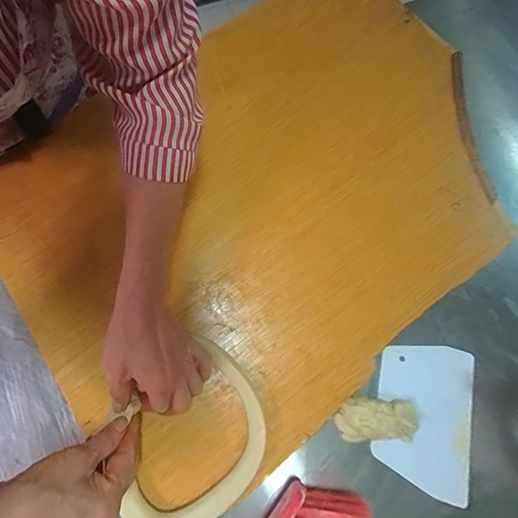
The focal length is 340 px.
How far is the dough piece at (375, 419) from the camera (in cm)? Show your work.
Edge pixels: (332, 419), (419, 419)
Real size ≈ 9.2 cm
Size in the image = 419 - 332 = 87 px
Distance = focal length · real size / size in the image = 340 · 9.2 / 87 = 36.0 cm
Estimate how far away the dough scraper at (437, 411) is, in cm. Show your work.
Edge pixels: (446, 346), (439, 501)
Real size ≈ 17.2 cm
Size in the image = √((446 - 439)² + (501 - 346)²) = 155 px
Distance = focal length · real size / size in the image = 340 · 17.2 / 155 = 37.7 cm
